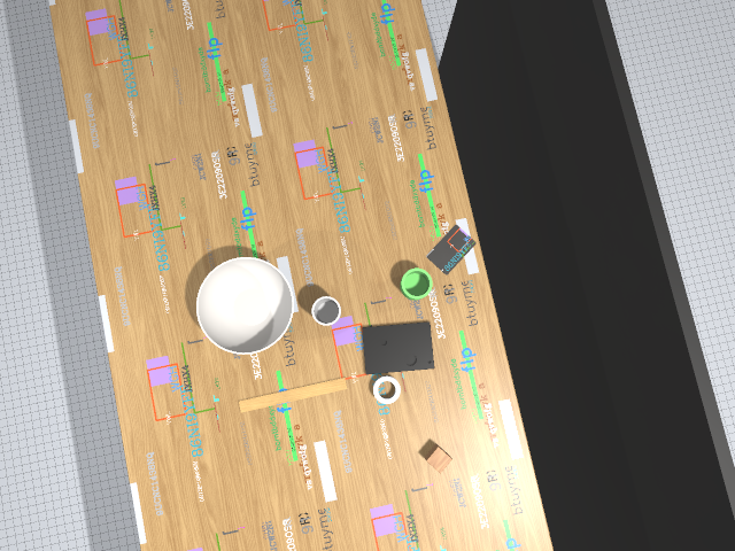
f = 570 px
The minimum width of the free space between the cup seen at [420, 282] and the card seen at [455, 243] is 2.8 cm.
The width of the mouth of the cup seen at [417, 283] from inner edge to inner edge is 4.6 cm.
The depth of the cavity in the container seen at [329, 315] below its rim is 5.8 cm.
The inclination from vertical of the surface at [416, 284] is 90 degrees.
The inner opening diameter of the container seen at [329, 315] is 4.4 cm.
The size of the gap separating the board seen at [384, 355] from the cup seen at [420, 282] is 4.2 cm.
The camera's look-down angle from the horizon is 84 degrees.
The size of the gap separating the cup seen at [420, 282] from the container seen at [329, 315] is 11.7 cm.
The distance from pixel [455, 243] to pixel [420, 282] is 10.1 cm.
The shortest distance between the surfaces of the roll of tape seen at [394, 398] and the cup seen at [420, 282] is 14.7 cm.
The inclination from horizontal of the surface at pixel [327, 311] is 0 degrees.
